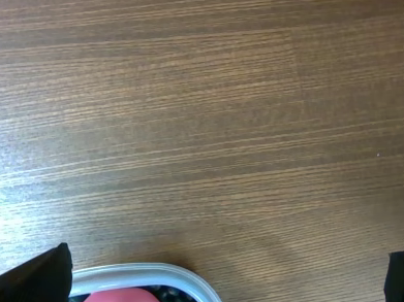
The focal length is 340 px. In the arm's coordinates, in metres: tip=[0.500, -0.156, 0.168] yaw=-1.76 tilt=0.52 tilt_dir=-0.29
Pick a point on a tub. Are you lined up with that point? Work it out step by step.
Tub: at (145, 271)
Spot straight below the gripper: (222, 205)
Gap right in the image ≈ -0.047 m
Gap up in the image ≈ -0.033 m
Image right, in the arm's axes = (cos(yaw), sin(yaw)) = (cos(-1.76), sin(-1.76)) = (-0.188, -0.982)
Image up, in the arm's axes = (-sin(yaw), cos(yaw)) = (0.982, -0.188)
Move = gap right × image right + gap up × image up = -0.047 × (-0.188, -0.982) + (-0.033) × (0.982, -0.188) = (-0.024, 0.052) m
Target = tip + move = (0.500, -0.156) + (-0.024, 0.052) = (0.476, -0.104) m
Distance to move = √((-0.024)² + 0.052²) = 0.057 m
Lined up (within 0.02 m)? 0.057 ≥ 0.02, so no
